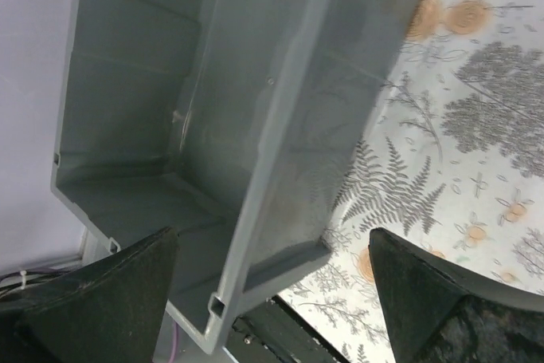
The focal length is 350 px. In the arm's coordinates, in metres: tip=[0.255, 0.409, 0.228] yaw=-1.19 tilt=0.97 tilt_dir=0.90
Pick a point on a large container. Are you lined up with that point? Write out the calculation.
Large container: at (223, 84)
Spot straight below the gripper: (412, 195)
Offset right in the picture ~ -0.240 m
Offset up in the picture ~ 0.136 m
Picture right, in the arm's axes = (cos(yaw), sin(yaw)) = (cos(-1.19), sin(-1.19)) = (0.372, -0.928)
Picture up, in the arm's axes = (-sin(yaw), cos(yaw)) = (0.928, 0.372)
Move = offset right * picture right + offset up * picture up = -0.240 * (0.372, -0.928) + 0.136 * (0.928, 0.372) = (0.037, 0.273) m
Target = tip + move = (0.255, 0.409) + (0.037, 0.273) = (0.292, 0.682) m
Length of the move = sqrt(0.037**2 + 0.273**2) = 0.275 m
Lined up (within 0.02 m)? 0.275 >= 0.02, so no
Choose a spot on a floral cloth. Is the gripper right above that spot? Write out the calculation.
Floral cloth: at (479, 175)
Spot straight below the gripper: (412, 195)
Offset right in the picture ~ 0.055 m
Offset up in the picture ~ 0.020 m
Picture right, in the arm's axes = (cos(yaw), sin(yaw)) = (cos(-1.19), sin(-1.19)) = (0.372, -0.928)
Picture up, in the arm's axes = (-sin(yaw), cos(yaw)) = (0.928, 0.372)
Move = offset right * picture right + offset up * picture up = 0.055 * (0.372, -0.928) + 0.020 * (0.928, 0.372) = (0.039, -0.044) m
Target = tip + move = (0.255, 0.409) + (0.039, -0.044) = (0.294, 0.365) m
Length of the move = sqrt(0.039**2 + (-0.044)**2) = 0.059 m
Lined up (within 0.02 m)? 0.059 >= 0.02, so no
